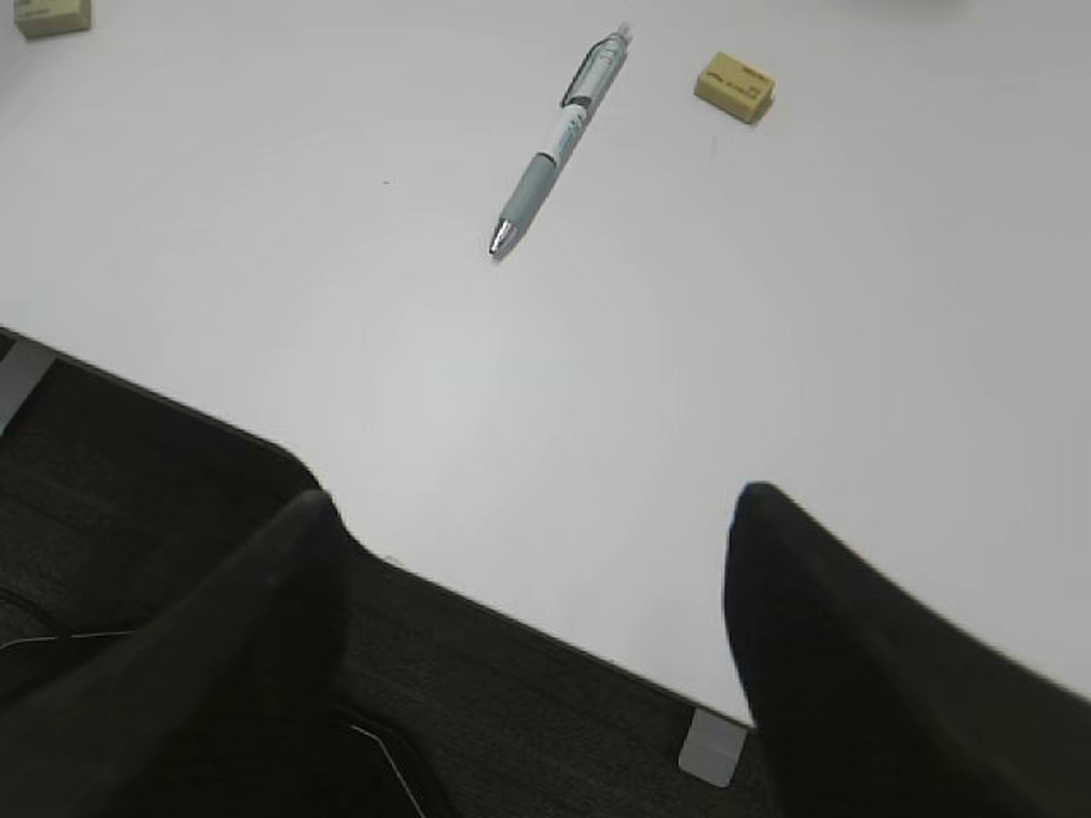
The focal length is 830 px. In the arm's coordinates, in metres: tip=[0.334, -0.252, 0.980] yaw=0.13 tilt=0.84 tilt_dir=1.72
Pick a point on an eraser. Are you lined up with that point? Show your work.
Eraser: at (733, 87)
Spot straight below the gripper: (546, 723)
Offset right in the picture ≈ 0.092 m
Offset up in the picture ≈ 0.258 m
Picture right, in the arm's axes = (cos(yaw), sin(yaw)) = (cos(0.13), sin(0.13)) = (0.992, 0.130)
Picture up, in the arm's axes = (-sin(yaw), cos(yaw)) = (-0.130, 0.992)
Move = offset right × picture right + offset up × picture up = 0.092 × (0.992, 0.130) + 0.258 × (-0.130, 0.992) = (0.058, 0.268) m
Goal = tip + move = (0.334, -0.252) + (0.058, 0.268) = (0.392, 0.016) m
Distance to move = √(0.058² + 0.268²) = 0.274 m
Lined up (within 0.02 m)? 0.274 ≥ 0.02, so no
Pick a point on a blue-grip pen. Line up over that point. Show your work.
Blue-grip pen: at (558, 152)
Spot straight below the gripper: (546, 723)
Offset right in the picture ≈ 0.009 m
Offset up in the picture ≈ 0.223 m
Picture right, in the arm's axes = (cos(yaw), sin(yaw)) = (cos(0.13), sin(0.13)) = (0.992, 0.130)
Picture up, in the arm's axes = (-sin(yaw), cos(yaw)) = (-0.130, 0.992)
Move = offset right × picture right + offset up × picture up = 0.009 × (0.992, 0.130) + 0.223 × (-0.130, 0.992) = (-0.020, 0.222) m
Goal = tip + move = (0.334, -0.252) + (-0.020, 0.222) = (0.314, -0.030) m
Distance to move = √((-0.020)² + 0.222²) = 0.223 m
Lined up before moving (within 0.02 m)? 0.223 ≥ 0.02, so no
